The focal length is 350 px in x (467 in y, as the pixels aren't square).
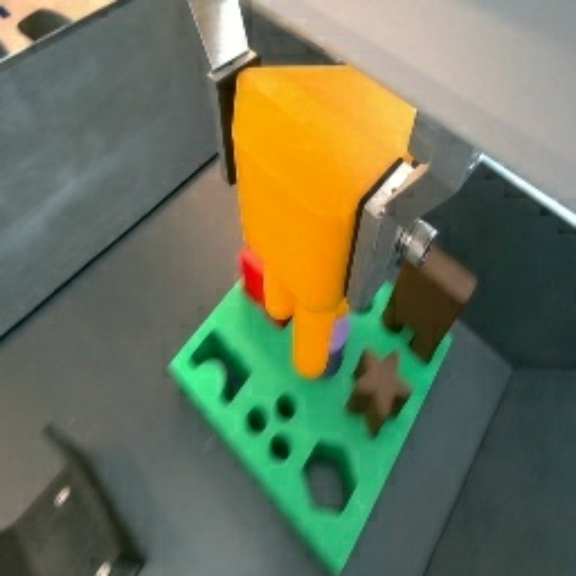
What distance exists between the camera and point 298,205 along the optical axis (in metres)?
0.116

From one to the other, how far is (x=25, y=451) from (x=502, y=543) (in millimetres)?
499

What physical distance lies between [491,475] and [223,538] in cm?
28.6

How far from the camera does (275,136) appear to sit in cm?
11.8

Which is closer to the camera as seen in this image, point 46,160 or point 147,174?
point 46,160

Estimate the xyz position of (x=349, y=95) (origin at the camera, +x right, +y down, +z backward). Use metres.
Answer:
(0.024, -0.050, -0.120)

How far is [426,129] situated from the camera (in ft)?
0.296

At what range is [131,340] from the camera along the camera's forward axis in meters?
0.451

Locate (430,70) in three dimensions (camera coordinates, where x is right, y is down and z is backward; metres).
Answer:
(0.030, -0.033, -0.070)

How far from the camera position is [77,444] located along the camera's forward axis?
1.296ft

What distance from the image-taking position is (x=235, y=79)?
0.445 feet

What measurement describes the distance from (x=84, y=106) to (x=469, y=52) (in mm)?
548

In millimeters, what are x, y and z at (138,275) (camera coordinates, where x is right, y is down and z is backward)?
(-201, -13, -492)

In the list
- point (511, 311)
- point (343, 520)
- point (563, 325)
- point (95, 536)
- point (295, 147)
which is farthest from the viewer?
point (511, 311)

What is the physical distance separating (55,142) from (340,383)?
44.2 centimetres

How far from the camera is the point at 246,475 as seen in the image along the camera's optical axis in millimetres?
386

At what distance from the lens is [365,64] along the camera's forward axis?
0.078m

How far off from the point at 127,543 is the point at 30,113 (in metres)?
0.418

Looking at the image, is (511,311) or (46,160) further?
(46,160)

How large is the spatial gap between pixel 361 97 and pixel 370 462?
29.4cm

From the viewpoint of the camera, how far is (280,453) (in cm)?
37.7

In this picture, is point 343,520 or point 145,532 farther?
point 145,532

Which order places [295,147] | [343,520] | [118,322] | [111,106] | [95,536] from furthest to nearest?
[111,106], [118,322], [95,536], [343,520], [295,147]
